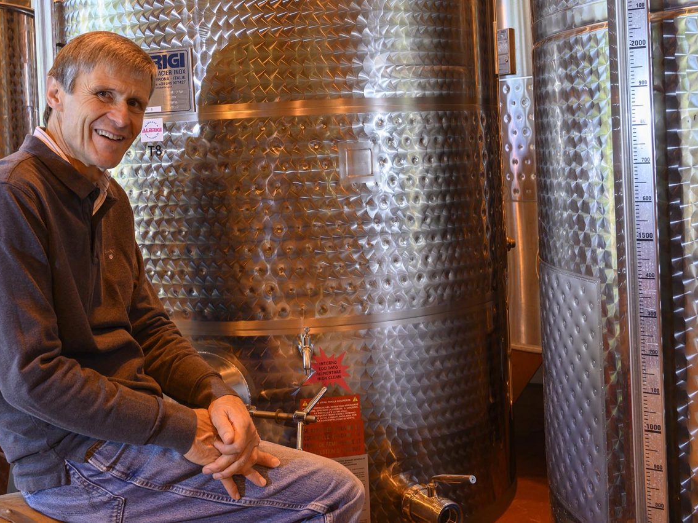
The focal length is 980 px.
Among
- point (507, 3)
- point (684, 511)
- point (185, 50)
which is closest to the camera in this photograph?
point (684, 511)

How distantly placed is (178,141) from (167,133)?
0.04 metres

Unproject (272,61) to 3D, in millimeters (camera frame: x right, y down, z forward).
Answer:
(-217, -564, 2745)

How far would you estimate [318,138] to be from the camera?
2773 millimetres

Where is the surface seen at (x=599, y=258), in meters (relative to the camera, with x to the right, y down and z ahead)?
(0.57, -0.01, 2.26)

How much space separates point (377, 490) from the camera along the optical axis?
9.77 feet

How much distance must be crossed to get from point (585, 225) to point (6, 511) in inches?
56.7

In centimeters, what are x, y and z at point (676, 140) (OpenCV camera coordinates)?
(66, -25, 204)

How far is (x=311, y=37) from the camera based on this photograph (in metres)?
2.75

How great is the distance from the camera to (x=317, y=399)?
8.36ft

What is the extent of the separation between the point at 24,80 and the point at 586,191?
2.11 m

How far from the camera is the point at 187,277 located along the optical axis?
2869mm

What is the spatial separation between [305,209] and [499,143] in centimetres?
88

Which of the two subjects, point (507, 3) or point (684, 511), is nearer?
point (684, 511)

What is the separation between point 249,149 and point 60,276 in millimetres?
984

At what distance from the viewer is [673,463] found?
2144 millimetres

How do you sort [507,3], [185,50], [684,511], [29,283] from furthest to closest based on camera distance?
[507,3] → [185,50] → [684,511] → [29,283]

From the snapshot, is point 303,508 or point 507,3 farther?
point 507,3

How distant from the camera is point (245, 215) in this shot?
2.79 m

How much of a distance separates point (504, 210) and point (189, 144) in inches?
48.0

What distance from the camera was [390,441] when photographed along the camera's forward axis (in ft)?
9.76

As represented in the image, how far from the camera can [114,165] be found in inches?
81.4
